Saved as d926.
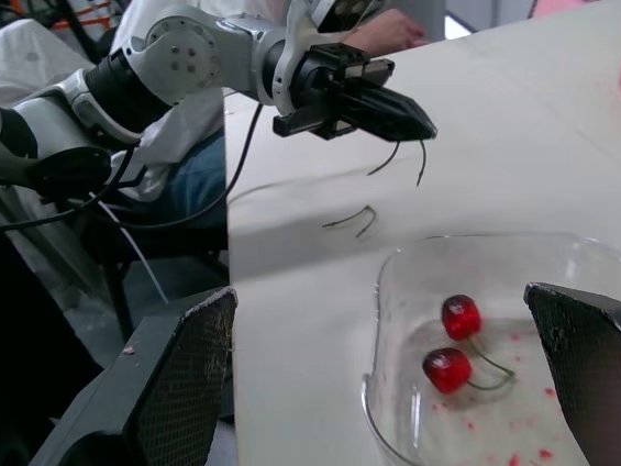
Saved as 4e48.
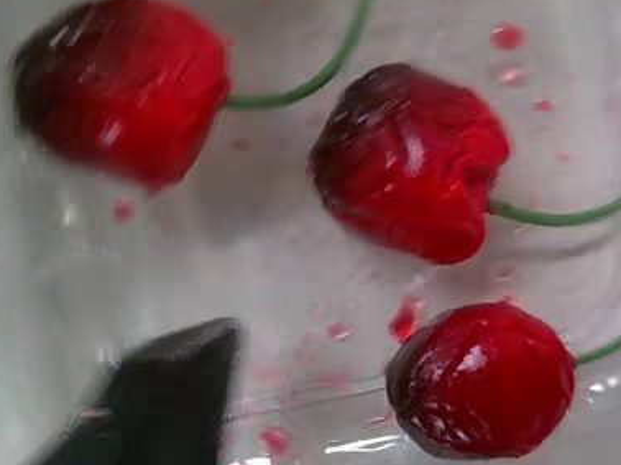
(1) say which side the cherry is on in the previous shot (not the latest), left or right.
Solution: right
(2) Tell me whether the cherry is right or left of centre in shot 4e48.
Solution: right
